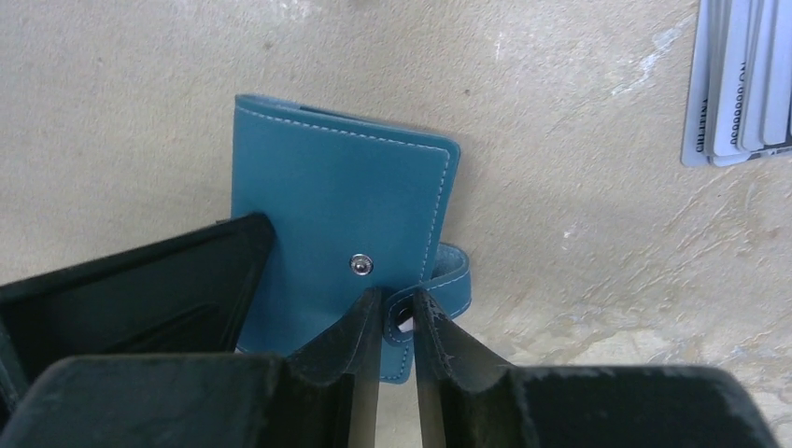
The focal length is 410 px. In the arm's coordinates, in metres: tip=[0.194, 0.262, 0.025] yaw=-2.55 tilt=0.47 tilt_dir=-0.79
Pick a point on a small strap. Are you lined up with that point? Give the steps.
Small strap: at (450, 281)
Spot straight below the gripper: (398, 301)
Offset right in the image: about 0.019 m
Offset up in the image: about 0.005 m
Image right, in the arm's axes = (cos(yaw), sin(yaw)) = (cos(-2.55), sin(-2.55)) = (-0.830, -0.558)
Image up, in the arm's axes = (-sin(yaw), cos(yaw)) = (0.558, -0.830)
Move = offset right * image right + offset up * image up = 0.019 * (-0.830, -0.558) + 0.005 * (0.558, -0.830) = (-0.013, -0.015) m
New position = tip + move = (0.194, 0.262) + (-0.013, -0.015) = (0.181, 0.247) m
Distance to move = sqrt((-0.013)^2 + (-0.015)^2) = 0.01985 m
Lined up (within 0.02 m)? 0.01985 < 0.02, so yes
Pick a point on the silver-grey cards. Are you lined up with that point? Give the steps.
Silver-grey cards: at (738, 84)
Spot straight below the gripper: (398, 301)
Offset right in the image: about 0.103 m
Offset up in the image: about 0.075 m
Image right, in the arm's axes = (cos(yaw), sin(yaw)) = (cos(-2.55), sin(-2.55)) = (-0.830, -0.558)
Image up, in the arm's axes = (-sin(yaw), cos(yaw)) = (0.558, -0.830)
Move = offset right * image right + offset up * image up = 0.103 * (-0.830, -0.558) + 0.075 * (0.558, -0.830) = (-0.044, -0.120) m
New position = tip + move = (0.194, 0.262) + (-0.044, -0.120) = (0.150, 0.142) m
Distance to move = sqrt((-0.044)^2 + (-0.120)^2) = 0.128 m
Lined up (within 0.02 m)? 0.128 >= 0.02, so no
